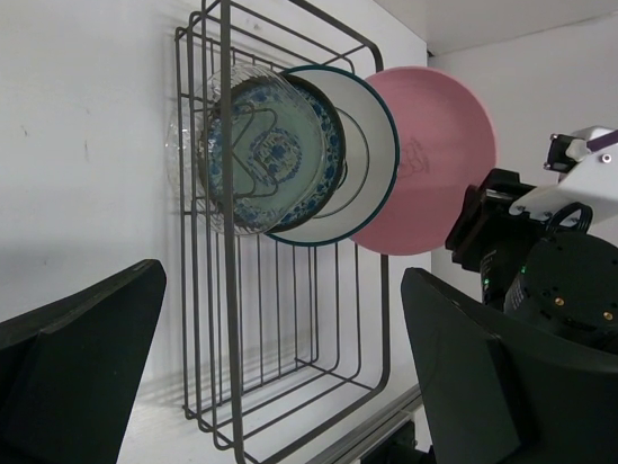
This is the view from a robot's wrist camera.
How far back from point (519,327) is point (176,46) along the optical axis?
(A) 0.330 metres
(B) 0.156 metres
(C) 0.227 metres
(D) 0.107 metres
A
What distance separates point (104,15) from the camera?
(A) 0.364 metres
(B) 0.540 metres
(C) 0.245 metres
A
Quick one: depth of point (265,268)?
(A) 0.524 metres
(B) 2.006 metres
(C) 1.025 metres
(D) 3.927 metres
A
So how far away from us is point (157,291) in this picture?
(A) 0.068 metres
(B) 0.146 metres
B
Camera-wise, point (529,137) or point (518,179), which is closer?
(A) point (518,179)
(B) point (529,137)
A
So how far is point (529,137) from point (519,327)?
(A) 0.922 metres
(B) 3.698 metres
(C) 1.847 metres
A
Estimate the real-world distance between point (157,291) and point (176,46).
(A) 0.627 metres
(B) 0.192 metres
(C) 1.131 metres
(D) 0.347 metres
D
